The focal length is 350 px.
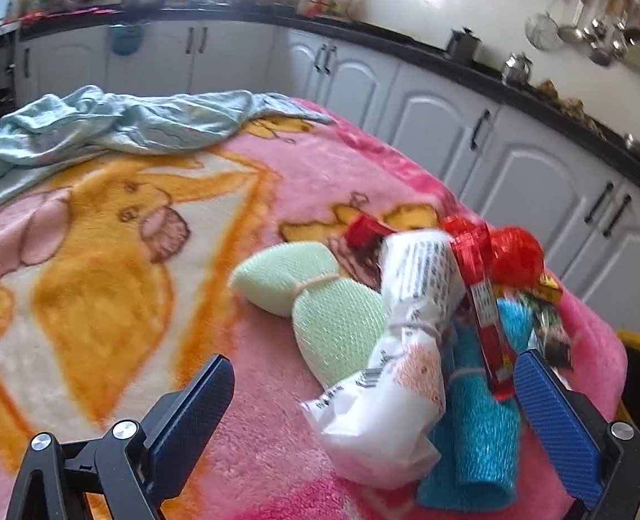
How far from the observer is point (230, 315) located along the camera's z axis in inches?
9.43

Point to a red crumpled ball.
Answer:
(518, 254)

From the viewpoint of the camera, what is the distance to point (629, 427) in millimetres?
52

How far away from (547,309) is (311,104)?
632mm

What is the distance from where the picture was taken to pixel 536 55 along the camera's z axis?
104.3 centimetres

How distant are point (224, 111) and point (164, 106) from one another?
0.337ft

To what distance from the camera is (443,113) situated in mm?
944

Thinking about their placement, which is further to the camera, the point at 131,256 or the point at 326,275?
the point at 131,256

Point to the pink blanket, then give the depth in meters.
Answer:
(90, 268), 0.239 meters

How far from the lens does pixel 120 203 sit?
30.9 centimetres

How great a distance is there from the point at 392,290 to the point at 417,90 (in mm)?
1006

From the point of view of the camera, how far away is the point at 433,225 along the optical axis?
0.381 meters

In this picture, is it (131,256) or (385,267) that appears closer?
(385,267)

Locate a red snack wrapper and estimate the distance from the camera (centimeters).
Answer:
(482, 313), 19.7 centimeters

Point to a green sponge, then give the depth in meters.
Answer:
[314,301], 0.220 meters

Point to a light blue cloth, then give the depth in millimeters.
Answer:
[90, 128], 364 millimeters

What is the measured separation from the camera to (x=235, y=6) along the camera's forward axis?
1481 mm

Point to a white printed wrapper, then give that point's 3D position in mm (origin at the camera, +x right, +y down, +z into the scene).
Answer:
(404, 357), at (40, 48, 160)

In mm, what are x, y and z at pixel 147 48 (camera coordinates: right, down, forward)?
(-783, -896, 1150)

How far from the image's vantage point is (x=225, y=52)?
1396 millimetres

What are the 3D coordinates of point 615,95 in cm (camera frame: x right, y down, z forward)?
(109.2, -64.9, 83.6)

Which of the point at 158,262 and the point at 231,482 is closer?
the point at 231,482

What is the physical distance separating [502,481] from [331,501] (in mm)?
92
